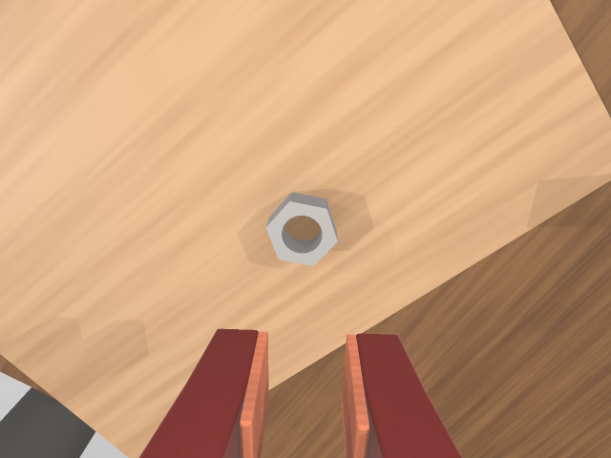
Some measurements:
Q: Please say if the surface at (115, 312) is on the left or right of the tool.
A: Left.
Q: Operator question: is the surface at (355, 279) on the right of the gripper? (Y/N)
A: Y.
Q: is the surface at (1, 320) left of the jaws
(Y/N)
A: Y.
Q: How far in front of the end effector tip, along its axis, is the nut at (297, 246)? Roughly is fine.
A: Approximately 8 cm.
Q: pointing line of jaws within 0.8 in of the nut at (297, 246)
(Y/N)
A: Y.
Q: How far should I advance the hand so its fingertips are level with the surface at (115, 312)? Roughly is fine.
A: Approximately 9 cm.
